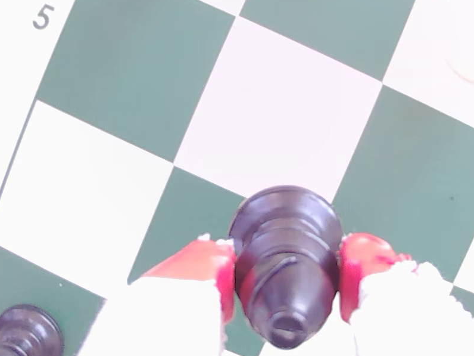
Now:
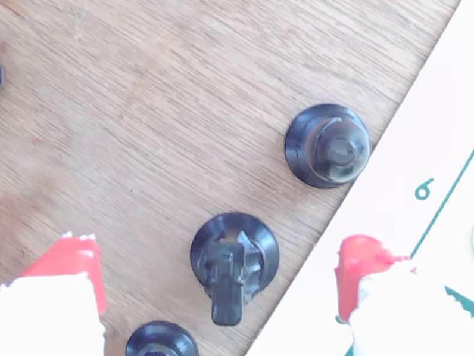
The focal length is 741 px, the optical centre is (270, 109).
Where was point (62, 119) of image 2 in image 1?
out of view
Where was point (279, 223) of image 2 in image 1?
out of view
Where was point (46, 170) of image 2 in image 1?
out of view
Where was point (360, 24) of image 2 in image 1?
out of view
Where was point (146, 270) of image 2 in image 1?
out of view
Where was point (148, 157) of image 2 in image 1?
out of view
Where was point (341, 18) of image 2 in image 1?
out of view
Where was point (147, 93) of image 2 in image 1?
out of view
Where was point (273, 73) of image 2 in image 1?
out of view
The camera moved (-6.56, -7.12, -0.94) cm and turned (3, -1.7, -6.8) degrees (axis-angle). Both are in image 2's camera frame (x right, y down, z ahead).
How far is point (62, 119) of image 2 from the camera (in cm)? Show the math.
In image 1: out of view, so can't triangulate
Estimated depth ≈ 18.2 cm
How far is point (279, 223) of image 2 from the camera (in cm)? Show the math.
In image 1: out of view, so can't triangulate
Estimated depth ≈ 18.1 cm
